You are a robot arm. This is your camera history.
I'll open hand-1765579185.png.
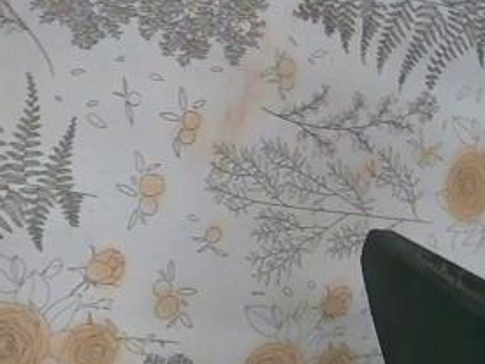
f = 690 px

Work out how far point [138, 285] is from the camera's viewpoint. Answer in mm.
327 mm or so.
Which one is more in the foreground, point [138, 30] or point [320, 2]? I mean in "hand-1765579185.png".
It's point [138, 30].
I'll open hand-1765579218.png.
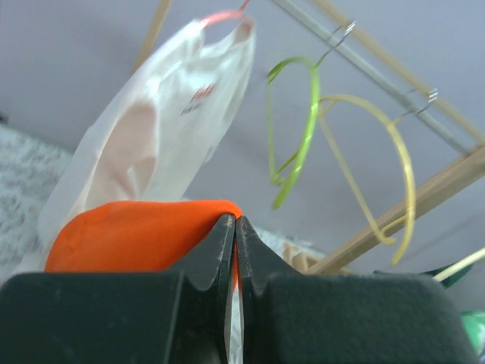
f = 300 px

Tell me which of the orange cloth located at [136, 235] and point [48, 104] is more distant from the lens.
Point [48, 104] is further.
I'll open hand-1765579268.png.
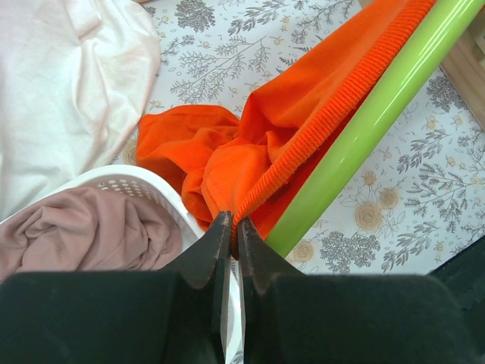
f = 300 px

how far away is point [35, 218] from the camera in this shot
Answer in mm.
Roughly 281 mm.
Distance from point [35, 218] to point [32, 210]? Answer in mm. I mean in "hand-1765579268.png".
It comes to 8 mm.
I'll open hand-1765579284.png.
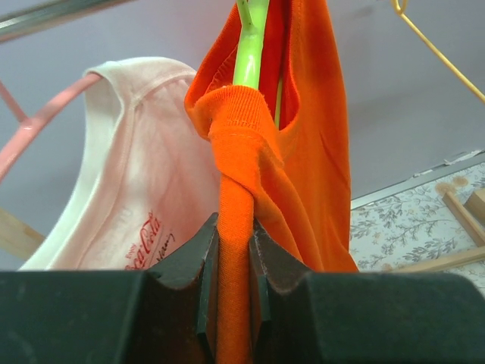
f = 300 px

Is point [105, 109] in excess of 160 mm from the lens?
yes
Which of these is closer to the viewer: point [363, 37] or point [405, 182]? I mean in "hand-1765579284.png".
Point [363, 37] is closer.
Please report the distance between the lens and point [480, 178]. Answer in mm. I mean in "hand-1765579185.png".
442 mm, roughly.
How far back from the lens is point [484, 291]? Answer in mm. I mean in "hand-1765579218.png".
Its depth is about 754 mm.
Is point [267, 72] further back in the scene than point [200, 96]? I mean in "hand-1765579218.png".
yes
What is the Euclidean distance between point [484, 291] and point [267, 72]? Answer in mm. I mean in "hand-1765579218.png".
Approximately 759 mm.
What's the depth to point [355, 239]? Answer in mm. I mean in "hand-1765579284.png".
618 mm, roughly.
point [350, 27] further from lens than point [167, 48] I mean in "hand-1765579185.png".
yes
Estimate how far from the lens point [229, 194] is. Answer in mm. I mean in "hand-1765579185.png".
Somewhere near 348 mm.
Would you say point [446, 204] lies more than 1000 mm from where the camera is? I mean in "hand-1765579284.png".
no
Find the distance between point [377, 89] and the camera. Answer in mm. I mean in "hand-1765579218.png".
Point [377, 89] sits about 714 mm away.
